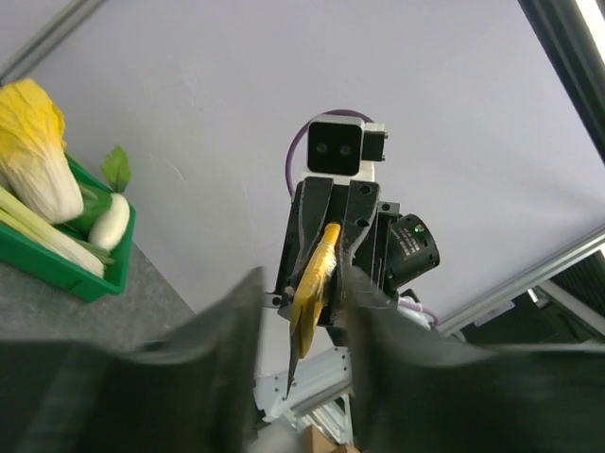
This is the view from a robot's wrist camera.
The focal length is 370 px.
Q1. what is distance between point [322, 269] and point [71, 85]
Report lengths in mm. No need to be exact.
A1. I'd say 854 millimetres.

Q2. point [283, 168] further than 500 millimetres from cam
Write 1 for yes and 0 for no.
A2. 1

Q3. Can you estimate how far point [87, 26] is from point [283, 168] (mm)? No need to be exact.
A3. 487 millimetres or so.

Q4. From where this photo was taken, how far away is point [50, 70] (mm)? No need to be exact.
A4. Roughly 767 millimetres.

